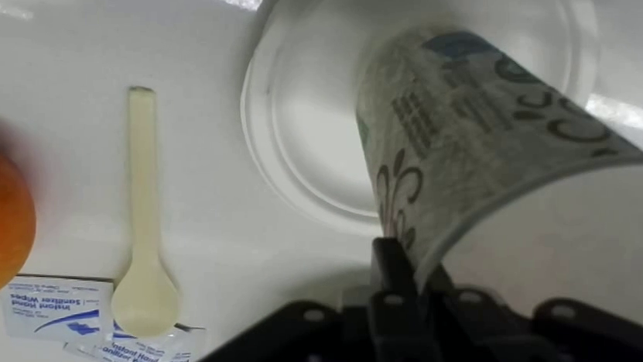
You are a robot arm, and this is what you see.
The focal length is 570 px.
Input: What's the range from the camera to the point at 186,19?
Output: It's 22.0 centimeters away.
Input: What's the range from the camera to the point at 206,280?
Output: It's 30.4 centimeters away.
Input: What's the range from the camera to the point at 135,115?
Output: It's 24.0 centimeters away.
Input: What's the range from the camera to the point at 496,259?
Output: It's 20.1 centimeters away.
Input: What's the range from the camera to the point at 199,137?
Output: It's 25.1 centimeters away.
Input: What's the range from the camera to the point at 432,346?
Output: It's 10.2 centimeters away.
